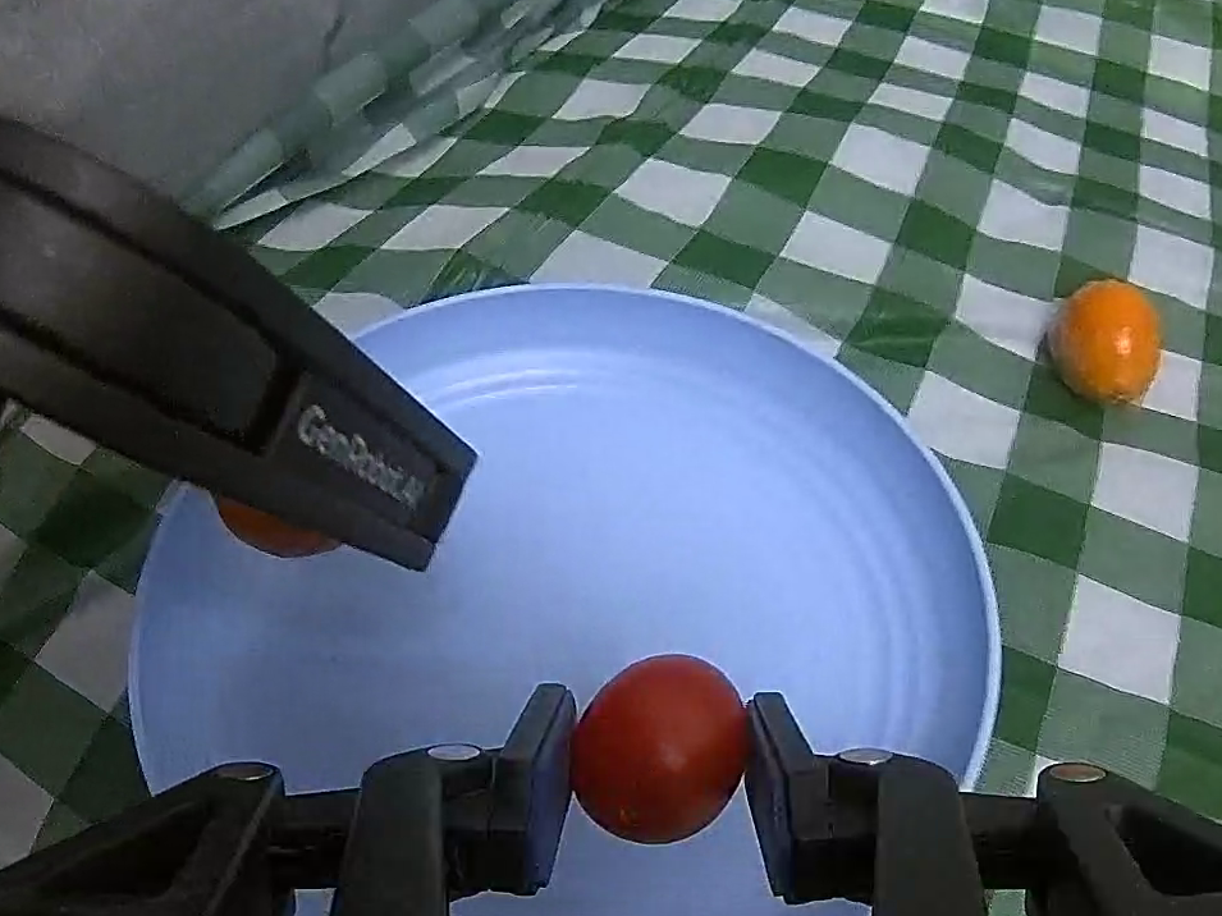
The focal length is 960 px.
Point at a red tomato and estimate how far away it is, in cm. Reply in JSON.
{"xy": [658, 752], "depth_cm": 12.9}
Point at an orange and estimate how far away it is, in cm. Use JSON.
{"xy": [1106, 331], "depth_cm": 27.9}
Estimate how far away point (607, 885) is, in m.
0.188
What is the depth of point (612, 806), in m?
0.130
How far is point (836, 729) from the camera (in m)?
0.209
